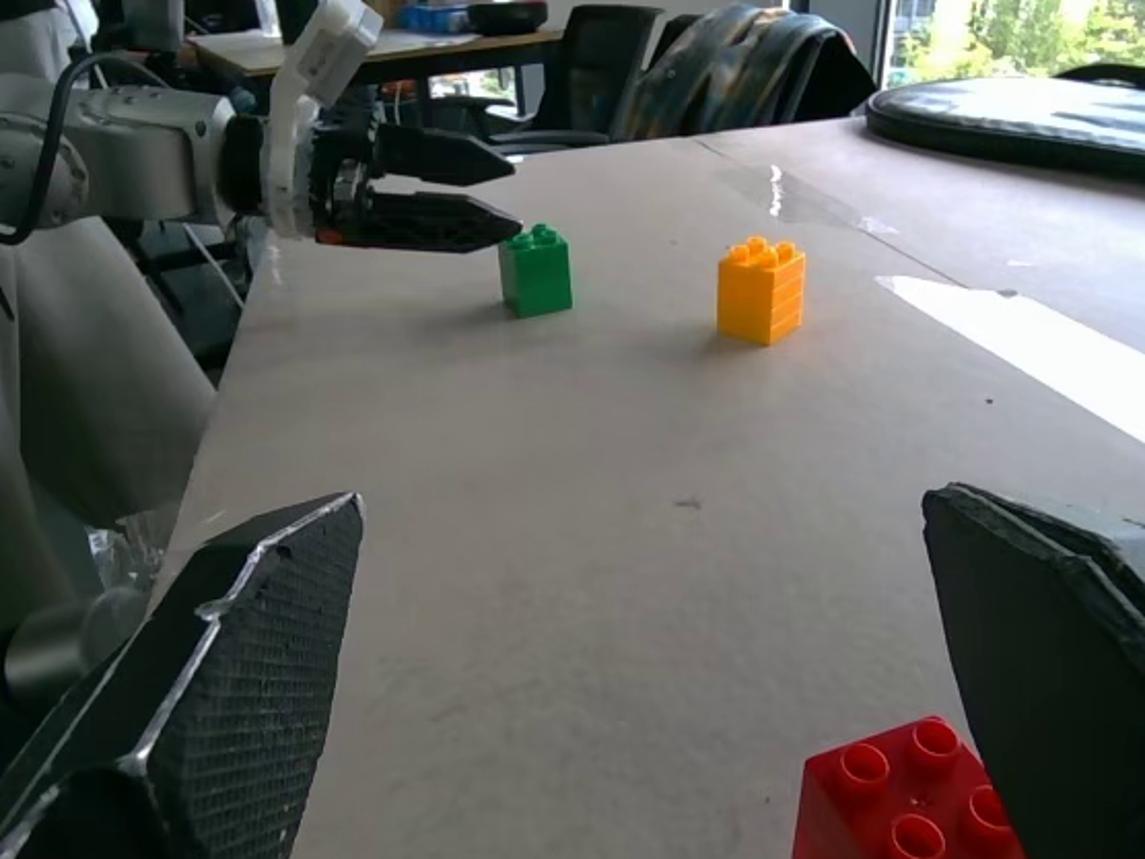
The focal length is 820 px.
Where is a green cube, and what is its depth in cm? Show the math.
Position in the image: (536, 258)
Opposite edges: (531, 230), (538, 314)
Size in the image = √((538 − 531)² + (314 − 230)²) = 84 px
Actual size ≈ 4.4 cm
Depth = focal length × actual size ÷ size in the image = 820 × 4.4 ÷ 84 = 43.0 cm
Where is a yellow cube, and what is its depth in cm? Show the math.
Position in the image: (760, 275)
Opposite edges: (757, 340), (765, 239)
Size in the image = √((765 − 757)² + (340 − 239)²) = 101 px
Actual size ≈ 4.8 cm
Depth = focal length × actual size ÷ size in the image = 820 × 4.8 ÷ 101 = 39.0 cm
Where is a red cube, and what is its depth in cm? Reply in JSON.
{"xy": [903, 835], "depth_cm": 13.7}
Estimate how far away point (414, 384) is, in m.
0.38
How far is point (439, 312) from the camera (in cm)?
44.9
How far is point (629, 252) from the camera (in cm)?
50.5
